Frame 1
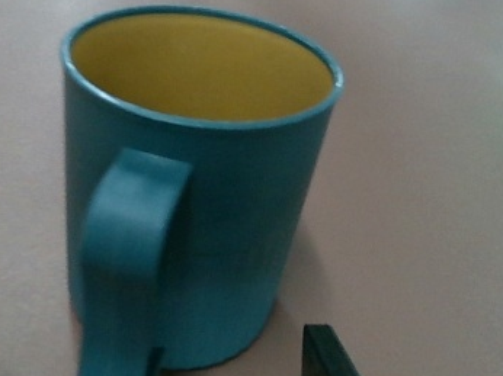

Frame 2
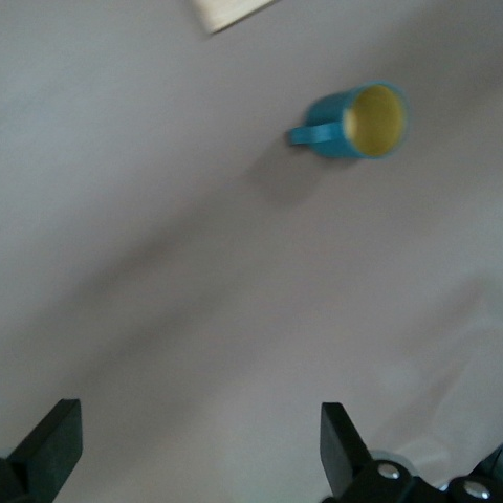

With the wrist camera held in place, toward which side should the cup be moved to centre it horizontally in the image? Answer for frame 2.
Left.
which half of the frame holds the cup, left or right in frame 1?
Left.
